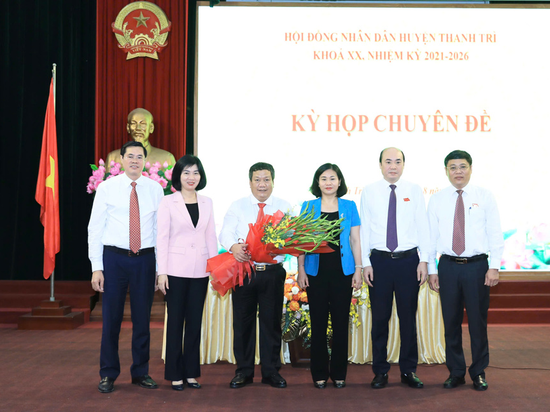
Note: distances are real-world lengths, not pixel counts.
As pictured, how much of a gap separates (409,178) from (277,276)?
3268 mm

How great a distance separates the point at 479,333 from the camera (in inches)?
115

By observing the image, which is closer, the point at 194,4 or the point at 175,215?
the point at 175,215

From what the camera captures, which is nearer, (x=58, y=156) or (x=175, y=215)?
(x=175, y=215)

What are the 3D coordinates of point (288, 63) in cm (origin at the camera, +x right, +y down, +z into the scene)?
(14, -155, 589)

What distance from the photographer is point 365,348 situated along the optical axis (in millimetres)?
3592

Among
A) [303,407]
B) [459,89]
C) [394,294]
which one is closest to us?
[303,407]

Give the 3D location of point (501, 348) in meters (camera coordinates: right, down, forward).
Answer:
(1.73, 1.09, 4.12)

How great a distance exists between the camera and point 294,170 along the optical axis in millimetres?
5892

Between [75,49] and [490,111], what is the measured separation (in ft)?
15.4

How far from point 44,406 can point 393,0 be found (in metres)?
5.18

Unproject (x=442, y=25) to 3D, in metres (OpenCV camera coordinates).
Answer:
(1.81, -1.95, 5.82)

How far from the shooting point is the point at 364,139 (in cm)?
587

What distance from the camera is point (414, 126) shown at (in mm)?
5850

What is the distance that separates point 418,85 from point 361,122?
2.40ft

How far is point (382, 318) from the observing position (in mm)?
2985

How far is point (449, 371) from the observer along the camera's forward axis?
10.6 ft

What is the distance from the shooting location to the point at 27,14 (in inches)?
247

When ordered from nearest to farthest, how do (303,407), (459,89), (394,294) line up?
(303,407), (394,294), (459,89)

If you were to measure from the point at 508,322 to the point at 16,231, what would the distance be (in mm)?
5419

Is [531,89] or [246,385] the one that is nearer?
[246,385]

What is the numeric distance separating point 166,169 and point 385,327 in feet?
8.55

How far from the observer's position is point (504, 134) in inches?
229
